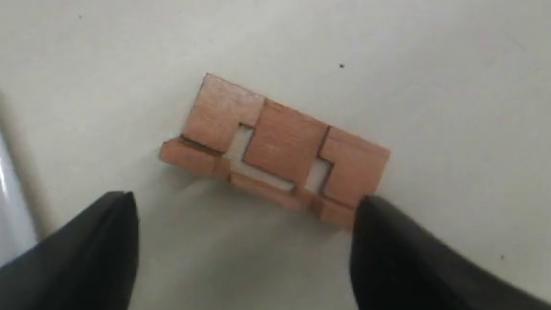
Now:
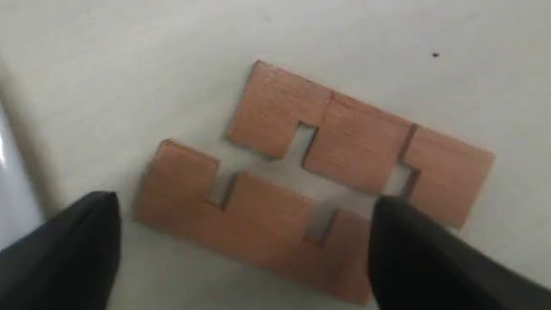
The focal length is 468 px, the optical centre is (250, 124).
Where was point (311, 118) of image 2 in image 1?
[249, 121]
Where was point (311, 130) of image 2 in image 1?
[250, 130]
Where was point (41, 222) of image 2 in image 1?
[27, 212]
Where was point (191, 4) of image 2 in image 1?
[151, 33]
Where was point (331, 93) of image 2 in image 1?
[264, 100]
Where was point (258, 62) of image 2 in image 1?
[207, 75]
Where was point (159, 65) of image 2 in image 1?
[126, 82]
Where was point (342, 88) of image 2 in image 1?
[273, 97]
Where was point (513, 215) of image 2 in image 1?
[410, 194]
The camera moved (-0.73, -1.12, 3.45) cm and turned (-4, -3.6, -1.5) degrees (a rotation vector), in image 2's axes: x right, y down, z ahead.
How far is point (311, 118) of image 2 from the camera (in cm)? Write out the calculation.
Match in image 1: (249, 121)
Lens distortion: small
Without the rotation = (249, 121) rotated by (4, 3.6, 1.5) degrees = (279, 89)
Parallax in x = 279 - 311 = -32 px
Pixels from centre = 279 - 250 = 29 px
Depth = (focal length * move right - pixels from centre * move ahead) / parallax = (468 * (-0.73) - 29 * 3.45) / (-32) = (-341.64 - 100.05) / (-32) = -441.69 / (-32) = 13.8 cm
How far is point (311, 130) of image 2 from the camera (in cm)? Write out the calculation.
Match in image 1: (250, 130)
Lens distortion: small
Without the rotation = (250, 130) rotated by (4, 3.6, 1.5) degrees = (280, 98)
Parallax in y = 98 - 130 = -32 px
Pixels from centre = 98 - 124 = -26 px
Depth = (focal length * move down - pixels from centre * move ahead) / parallax = (468 * (-1.12) - (-26) * 3.45) / (-32) = (-524.16 - (-89.7)) / (-32) = -434.46 / (-32) = 13.6 cm
